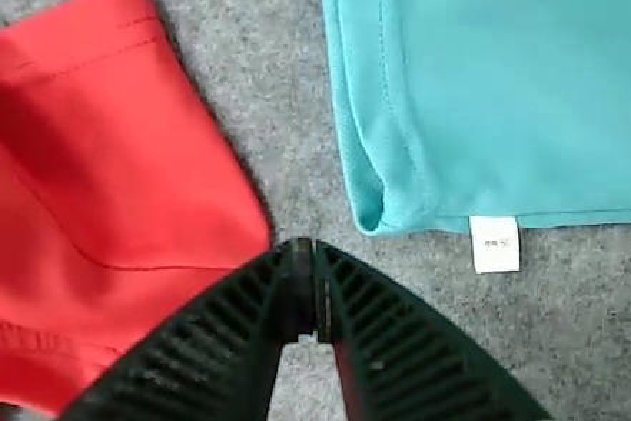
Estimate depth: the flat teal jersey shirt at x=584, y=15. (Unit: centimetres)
It's about 20.0 centimetres away.

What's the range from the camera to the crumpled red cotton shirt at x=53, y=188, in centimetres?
Its depth is about 20.3 centimetres.

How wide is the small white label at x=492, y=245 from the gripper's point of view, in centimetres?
It's about 1.5 centimetres across.

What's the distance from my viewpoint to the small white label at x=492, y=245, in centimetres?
21.1 centimetres or so.

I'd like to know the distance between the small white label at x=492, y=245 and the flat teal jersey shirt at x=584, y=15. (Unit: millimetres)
I get 77 millimetres.

